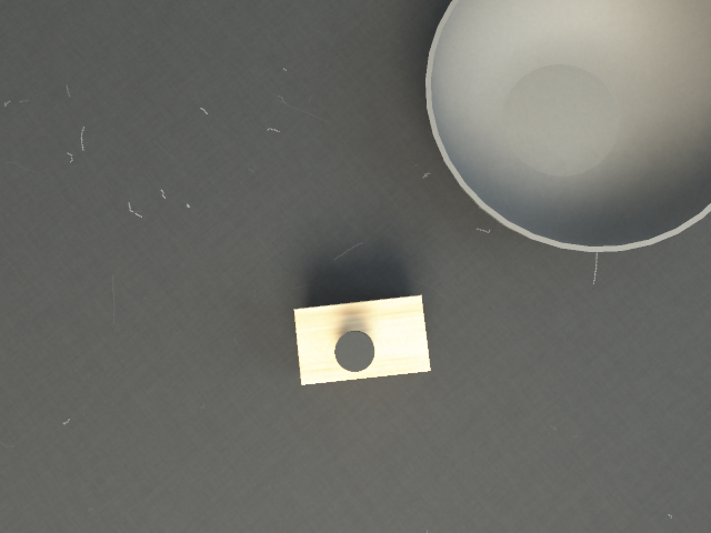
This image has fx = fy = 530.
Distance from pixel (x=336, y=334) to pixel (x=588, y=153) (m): 0.200
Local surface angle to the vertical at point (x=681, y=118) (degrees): 50
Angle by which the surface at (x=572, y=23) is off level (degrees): 32
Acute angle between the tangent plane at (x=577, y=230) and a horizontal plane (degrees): 49
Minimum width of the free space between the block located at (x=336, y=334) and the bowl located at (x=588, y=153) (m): 0.057
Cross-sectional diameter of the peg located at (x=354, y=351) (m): 0.020
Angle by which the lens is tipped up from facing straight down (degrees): 6
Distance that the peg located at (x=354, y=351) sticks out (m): 0.017
